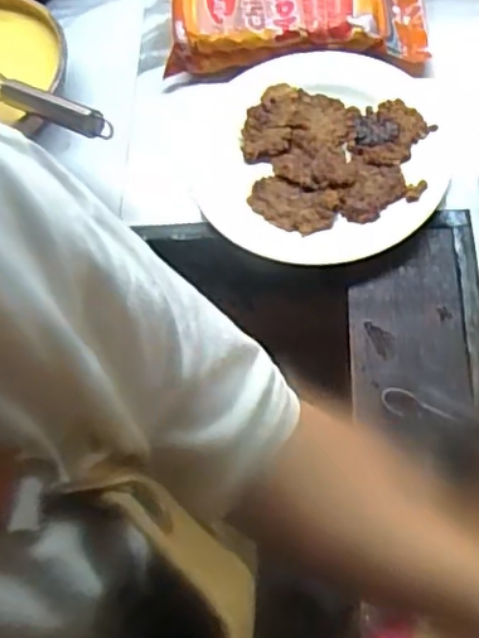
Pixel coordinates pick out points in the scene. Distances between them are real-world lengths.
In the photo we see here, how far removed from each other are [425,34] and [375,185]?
202 millimetres

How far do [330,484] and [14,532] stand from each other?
175 millimetres

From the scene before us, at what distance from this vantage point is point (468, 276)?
1.995 ft

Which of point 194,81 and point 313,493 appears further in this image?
point 194,81

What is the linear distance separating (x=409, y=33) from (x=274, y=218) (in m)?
0.26

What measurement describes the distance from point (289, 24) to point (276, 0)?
3.2 centimetres

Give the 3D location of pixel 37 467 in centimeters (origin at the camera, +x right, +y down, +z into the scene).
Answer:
(-6.3, 4.7, 24.7)

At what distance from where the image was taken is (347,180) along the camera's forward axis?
65.0 centimetres

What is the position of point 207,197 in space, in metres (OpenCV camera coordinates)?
(-0.025, -0.115, 0.674)

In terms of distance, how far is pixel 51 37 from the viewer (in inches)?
30.39

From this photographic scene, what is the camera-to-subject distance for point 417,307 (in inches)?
23.64

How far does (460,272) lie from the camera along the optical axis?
60.8 cm

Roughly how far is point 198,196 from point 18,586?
1.563 ft

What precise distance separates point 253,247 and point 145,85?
24.7 cm

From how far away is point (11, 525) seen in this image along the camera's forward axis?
9.49 inches

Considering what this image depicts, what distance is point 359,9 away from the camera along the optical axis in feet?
2.31

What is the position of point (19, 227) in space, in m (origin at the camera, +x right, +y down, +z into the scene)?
(-0.067, -0.030, 0.241)

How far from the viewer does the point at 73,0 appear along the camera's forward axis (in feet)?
2.77

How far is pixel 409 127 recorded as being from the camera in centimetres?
66.2
